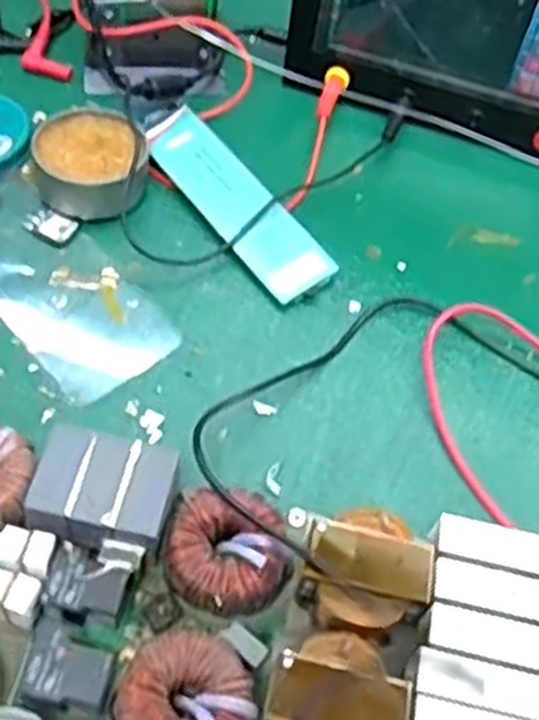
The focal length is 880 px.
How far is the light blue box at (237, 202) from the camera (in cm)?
49.9
